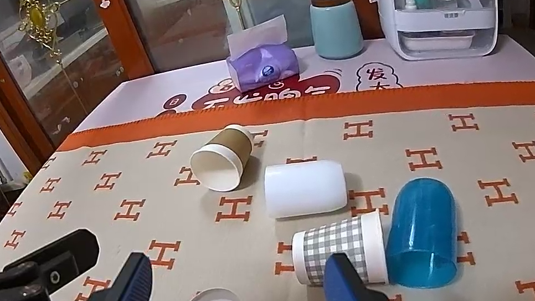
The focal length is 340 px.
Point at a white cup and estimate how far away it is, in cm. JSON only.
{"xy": [302, 187], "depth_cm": 37.5}
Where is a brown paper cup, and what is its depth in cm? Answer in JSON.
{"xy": [219, 162], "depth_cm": 46.0}
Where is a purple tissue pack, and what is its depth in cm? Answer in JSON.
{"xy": [262, 59], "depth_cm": 67.5}
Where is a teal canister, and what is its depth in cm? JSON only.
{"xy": [333, 14], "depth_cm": 63.9}
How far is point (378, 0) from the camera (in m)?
0.638
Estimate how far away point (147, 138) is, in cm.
66.7
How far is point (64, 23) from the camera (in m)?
0.971
